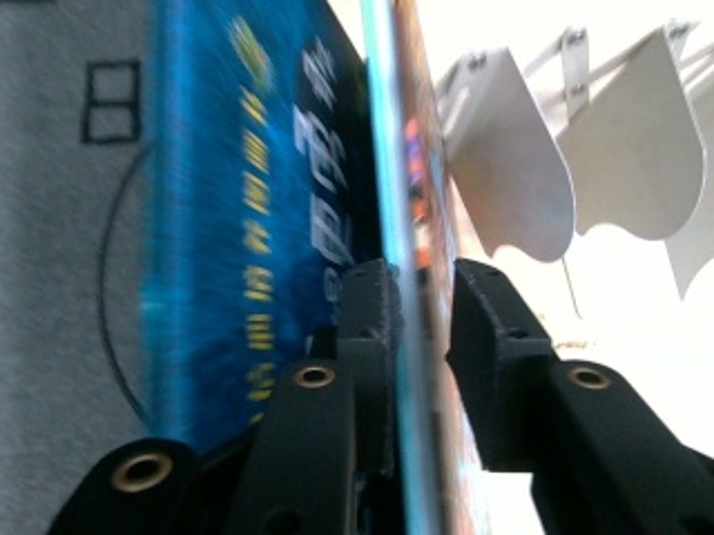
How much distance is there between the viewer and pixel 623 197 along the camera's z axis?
288mm

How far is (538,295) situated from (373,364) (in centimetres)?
31.2

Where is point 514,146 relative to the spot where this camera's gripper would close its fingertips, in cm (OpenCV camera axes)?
(6.6, -7.0, 13.2)

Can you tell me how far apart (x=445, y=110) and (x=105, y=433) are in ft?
3.12

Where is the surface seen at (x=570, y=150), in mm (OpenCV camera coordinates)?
(152, -83, 337)

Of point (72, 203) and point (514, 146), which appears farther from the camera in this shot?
point (72, 203)

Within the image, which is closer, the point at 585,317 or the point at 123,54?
the point at 585,317

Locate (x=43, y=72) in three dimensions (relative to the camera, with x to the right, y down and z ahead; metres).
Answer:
(-0.696, -0.435, 1.103)

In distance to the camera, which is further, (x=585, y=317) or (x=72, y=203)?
(x=72, y=203)

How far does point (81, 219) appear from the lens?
1.03m

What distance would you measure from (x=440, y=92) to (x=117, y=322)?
93.0 cm

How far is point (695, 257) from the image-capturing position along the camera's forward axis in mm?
342

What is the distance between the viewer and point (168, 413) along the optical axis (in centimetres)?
8.4

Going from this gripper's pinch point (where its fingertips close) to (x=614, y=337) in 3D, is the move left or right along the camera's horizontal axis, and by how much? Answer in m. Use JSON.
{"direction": "right", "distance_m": 0.179}

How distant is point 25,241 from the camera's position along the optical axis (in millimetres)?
1020

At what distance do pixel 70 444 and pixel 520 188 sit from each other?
1006mm

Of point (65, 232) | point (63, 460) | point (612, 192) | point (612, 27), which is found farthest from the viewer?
point (65, 232)

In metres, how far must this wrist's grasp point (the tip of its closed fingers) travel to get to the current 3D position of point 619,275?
0.31

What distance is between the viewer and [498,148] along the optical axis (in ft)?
0.85

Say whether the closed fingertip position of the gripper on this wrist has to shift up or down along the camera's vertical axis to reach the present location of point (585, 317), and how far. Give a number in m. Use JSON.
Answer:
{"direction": "down", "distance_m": 0.030}

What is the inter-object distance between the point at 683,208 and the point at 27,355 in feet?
3.65

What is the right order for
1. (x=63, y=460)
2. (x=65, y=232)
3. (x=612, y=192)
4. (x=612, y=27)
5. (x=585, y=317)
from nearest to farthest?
(x=612, y=27) < (x=612, y=192) < (x=585, y=317) < (x=63, y=460) < (x=65, y=232)

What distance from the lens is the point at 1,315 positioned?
0.99 meters

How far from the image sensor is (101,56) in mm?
1119

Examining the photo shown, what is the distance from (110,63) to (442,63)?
1129 mm

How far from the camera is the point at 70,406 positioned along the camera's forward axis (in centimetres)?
95.4

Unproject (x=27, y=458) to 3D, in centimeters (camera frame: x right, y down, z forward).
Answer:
(-61.7, 35.9, 93.2)
